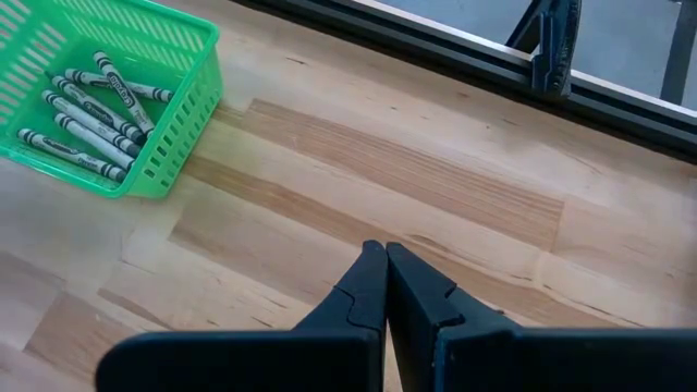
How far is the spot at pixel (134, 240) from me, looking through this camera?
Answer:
22.5 cm.
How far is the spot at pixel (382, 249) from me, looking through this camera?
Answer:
9.9 cm.
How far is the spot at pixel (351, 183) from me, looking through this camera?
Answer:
23.7 cm.
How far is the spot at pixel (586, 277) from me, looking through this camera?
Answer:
22.0 cm.
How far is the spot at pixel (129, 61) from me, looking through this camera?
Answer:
25.5 cm.
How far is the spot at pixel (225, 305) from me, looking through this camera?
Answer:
21.5 cm.
